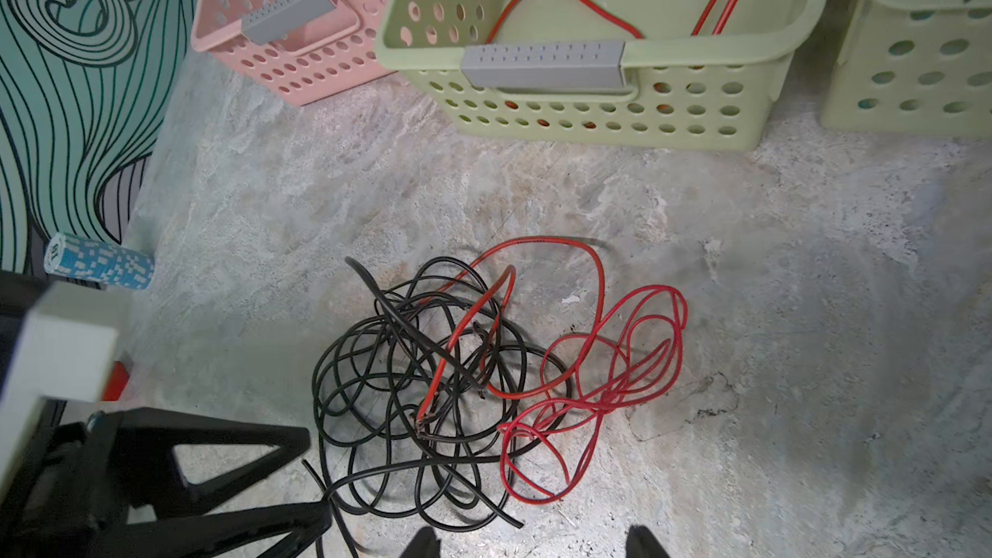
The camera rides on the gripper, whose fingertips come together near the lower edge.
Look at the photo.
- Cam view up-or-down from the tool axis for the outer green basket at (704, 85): up
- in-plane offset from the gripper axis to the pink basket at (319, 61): left: 16.8 cm and up: 12.9 cm
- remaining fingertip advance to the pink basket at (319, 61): 31.1 cm
